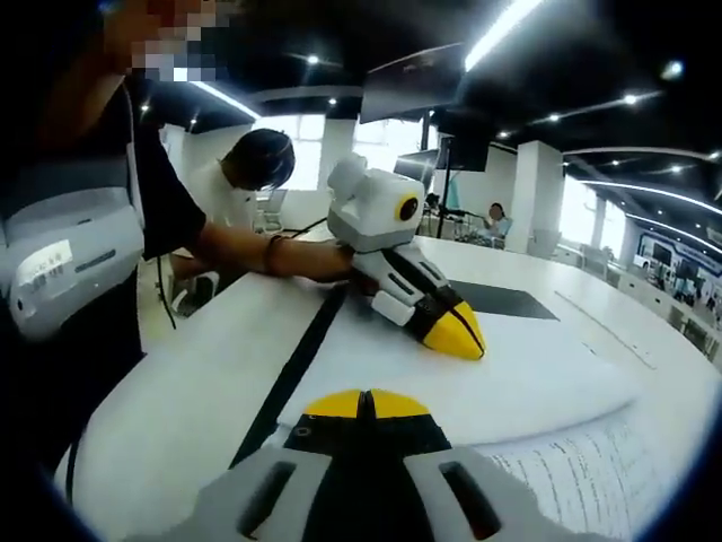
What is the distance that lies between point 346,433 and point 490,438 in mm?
90

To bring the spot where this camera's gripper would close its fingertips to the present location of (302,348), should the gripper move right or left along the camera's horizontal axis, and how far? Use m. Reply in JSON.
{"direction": "left", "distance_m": 0.059}

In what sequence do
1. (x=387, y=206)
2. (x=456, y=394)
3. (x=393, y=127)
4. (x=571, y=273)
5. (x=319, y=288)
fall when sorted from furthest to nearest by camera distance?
(x=393, y=127), (x=571, y=273), (x=319, y=288), (x=387, y=206), (x=456, y=394)

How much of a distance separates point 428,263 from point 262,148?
2.456ft

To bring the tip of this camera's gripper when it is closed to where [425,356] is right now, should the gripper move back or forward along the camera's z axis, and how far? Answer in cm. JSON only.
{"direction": "forward", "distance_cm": 4.8}

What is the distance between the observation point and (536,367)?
0.161 metres

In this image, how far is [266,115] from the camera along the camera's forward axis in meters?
3.904

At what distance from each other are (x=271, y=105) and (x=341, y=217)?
513.4cm

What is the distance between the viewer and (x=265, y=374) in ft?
0.457

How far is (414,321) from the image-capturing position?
185 mm

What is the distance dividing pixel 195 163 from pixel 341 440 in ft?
20.559

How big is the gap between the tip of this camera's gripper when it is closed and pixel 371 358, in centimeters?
4.1

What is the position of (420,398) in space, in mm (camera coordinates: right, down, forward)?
(34, 74, 132)

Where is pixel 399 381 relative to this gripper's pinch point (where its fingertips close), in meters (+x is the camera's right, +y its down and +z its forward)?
(0.011, 0.012, 0.019)

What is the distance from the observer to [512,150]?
3.859m

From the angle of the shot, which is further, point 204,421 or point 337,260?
point 337,260

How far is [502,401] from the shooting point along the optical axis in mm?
127

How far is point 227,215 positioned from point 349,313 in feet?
2.772

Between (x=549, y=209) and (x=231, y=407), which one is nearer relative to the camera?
(x=231, y=407)

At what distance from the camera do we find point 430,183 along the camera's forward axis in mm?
856

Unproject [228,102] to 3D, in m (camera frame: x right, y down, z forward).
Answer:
(-2.354, -3.032, 2.728)

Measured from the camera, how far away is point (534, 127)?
2.703 metres

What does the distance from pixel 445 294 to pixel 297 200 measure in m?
4.752

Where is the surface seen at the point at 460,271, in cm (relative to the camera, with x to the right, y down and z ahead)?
(18.2, -1.4, 43.5)

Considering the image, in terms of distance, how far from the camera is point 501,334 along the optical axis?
0.215 meters

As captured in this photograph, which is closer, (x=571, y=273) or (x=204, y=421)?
(x=204, y=421)

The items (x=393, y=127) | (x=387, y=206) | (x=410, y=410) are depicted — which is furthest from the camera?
(x=393, y=127)
